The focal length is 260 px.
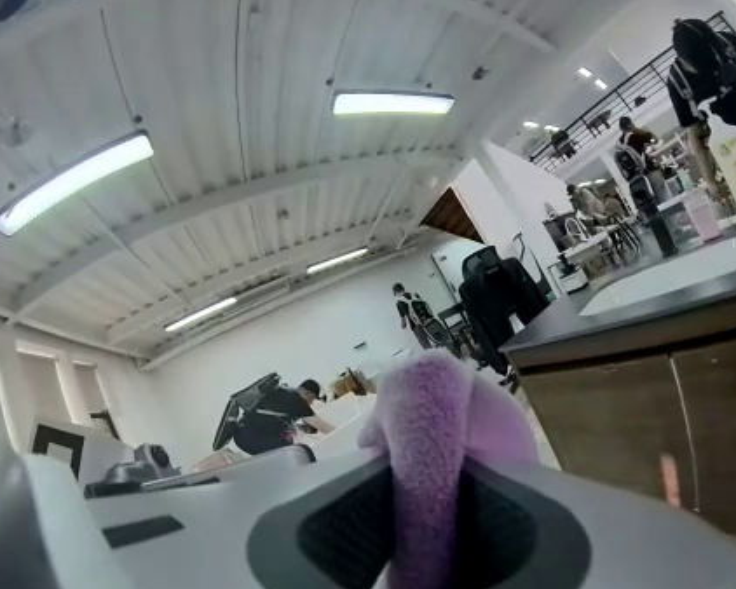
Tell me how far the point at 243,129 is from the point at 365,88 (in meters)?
1.065

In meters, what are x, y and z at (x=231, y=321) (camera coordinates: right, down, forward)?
(-2.284, 0.416, 4.276)

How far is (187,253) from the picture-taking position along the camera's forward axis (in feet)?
9.832

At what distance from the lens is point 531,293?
61.90 inches

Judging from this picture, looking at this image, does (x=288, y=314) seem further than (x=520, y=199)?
Yes

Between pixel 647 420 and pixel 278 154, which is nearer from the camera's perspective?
pixel 647 420

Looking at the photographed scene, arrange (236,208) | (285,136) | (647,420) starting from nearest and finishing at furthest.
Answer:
1. (647,420)
2. (285,136)
3. (236,208)

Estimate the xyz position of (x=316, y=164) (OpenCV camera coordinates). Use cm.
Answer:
(-58.5, -139.5, 276.1)

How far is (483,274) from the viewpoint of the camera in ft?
5.244

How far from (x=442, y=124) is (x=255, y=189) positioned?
2.258 metres

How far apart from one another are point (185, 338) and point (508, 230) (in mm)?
5377

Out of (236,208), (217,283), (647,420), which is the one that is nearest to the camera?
(647,420)

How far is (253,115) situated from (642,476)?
111.52 inches

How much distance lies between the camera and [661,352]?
0.898ft

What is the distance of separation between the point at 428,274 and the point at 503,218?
1.991 meters

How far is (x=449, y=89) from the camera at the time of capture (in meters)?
2.327

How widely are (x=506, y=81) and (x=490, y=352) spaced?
121.30 inches

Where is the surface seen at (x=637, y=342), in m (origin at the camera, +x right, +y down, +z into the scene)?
(0.465, 0.077, 0.307)

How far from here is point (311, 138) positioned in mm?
2372

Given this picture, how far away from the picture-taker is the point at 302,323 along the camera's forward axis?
4.513 metres

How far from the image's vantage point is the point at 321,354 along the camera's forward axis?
4.398m

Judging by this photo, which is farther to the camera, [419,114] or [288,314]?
[288,314]

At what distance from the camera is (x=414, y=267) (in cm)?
518.8
